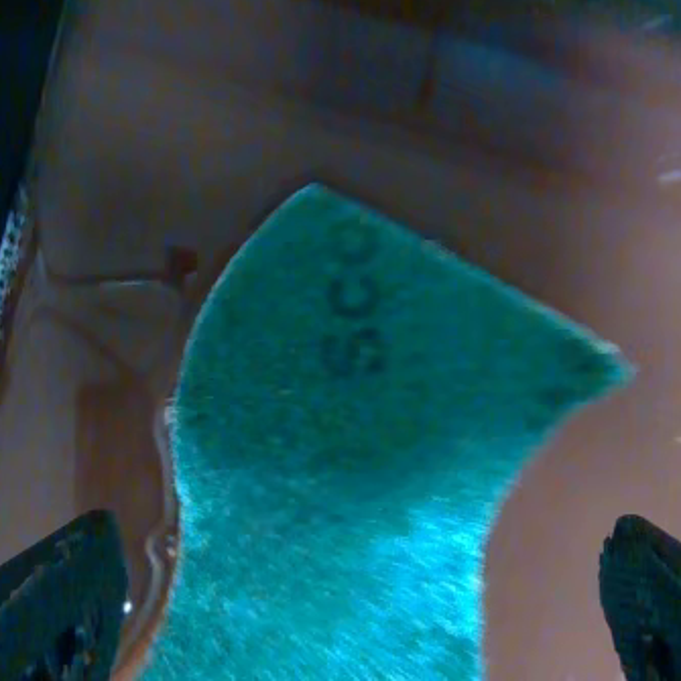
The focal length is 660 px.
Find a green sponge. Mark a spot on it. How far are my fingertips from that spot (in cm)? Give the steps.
Where the fingertips would meet: at (358, 550), depth: about 9.5 cm
Green sponge: at (385, 377), depth: about 11.0 cm
Ahead = object depth - fingertip depth = 11.0 - 9.5 = 1.5 cm
Right of the fingertips: about 0.4 cm
Down from the fingertips: about -2.4 cm
Total distance = sqrt(ahead^2 + right^2 + down^2) = sqrt(1.5^2 + 0.4^2 + (-2.4)^2) = 2.9 cm
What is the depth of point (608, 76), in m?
0.14
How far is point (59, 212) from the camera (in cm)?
12.0
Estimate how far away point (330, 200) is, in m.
0.11
